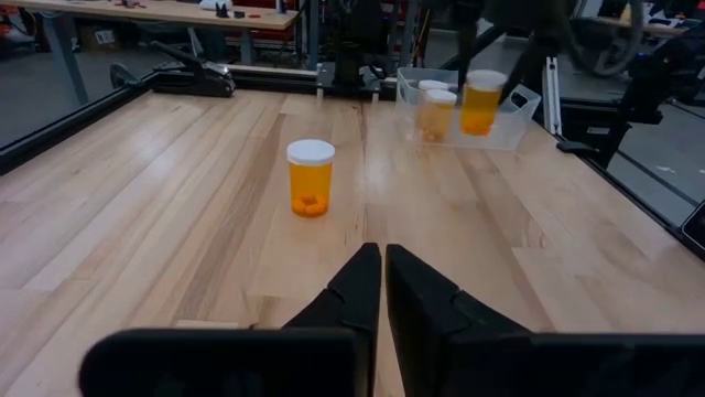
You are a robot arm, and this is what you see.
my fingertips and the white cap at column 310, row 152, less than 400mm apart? yep
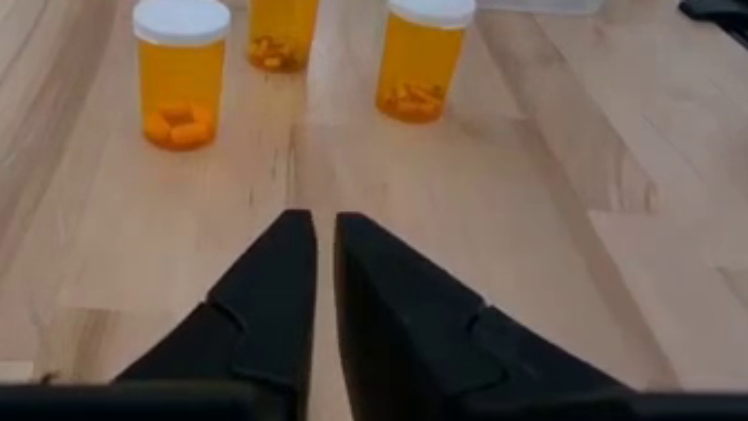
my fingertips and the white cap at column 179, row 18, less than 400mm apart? yep
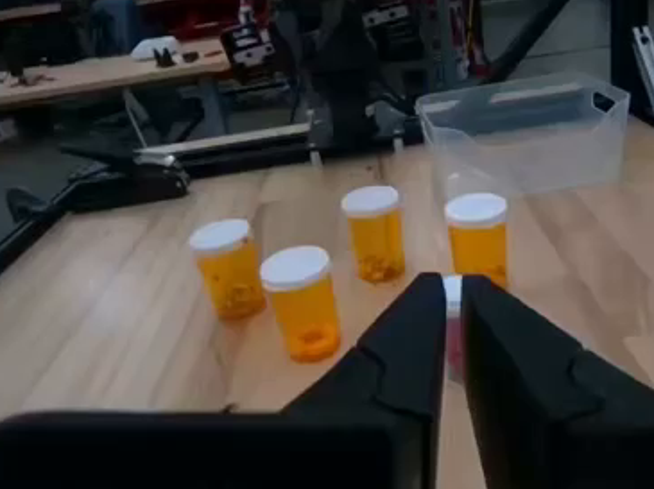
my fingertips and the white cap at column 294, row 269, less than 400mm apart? yep
